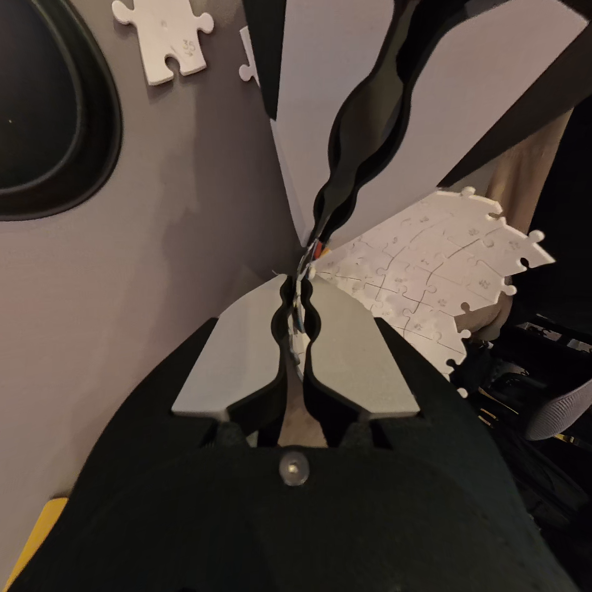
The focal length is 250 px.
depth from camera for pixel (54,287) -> Approximately 11.3 cm.
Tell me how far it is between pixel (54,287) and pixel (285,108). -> Approximately 12.6 cm.
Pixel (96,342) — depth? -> Approximately 12.9 cm.
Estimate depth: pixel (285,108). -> Approximately 7.5 cm.
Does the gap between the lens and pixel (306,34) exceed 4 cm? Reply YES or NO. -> YES.
